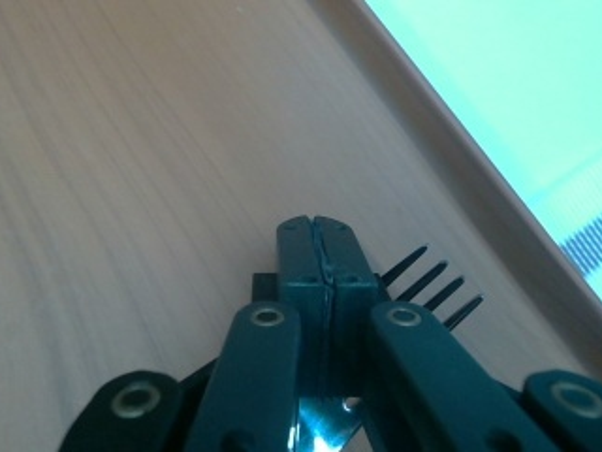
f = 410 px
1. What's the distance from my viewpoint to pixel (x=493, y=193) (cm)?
12.5 centimetres
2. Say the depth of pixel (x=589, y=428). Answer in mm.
52 millimetres
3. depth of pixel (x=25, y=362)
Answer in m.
0.102 metres
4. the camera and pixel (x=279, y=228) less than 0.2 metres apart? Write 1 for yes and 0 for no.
1
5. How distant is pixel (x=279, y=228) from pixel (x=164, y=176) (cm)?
3.8 centimetres
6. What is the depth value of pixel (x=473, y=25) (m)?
0.146 metres
